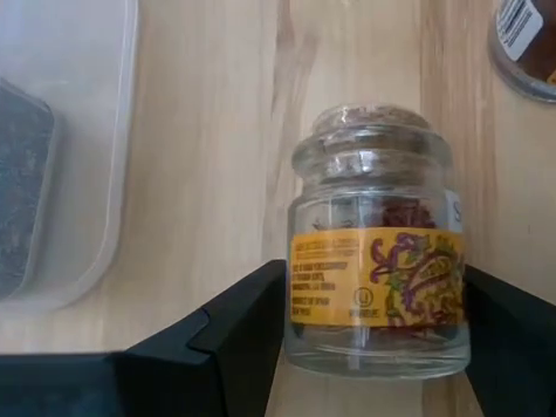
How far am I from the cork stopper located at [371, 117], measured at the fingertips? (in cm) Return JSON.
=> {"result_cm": 5}
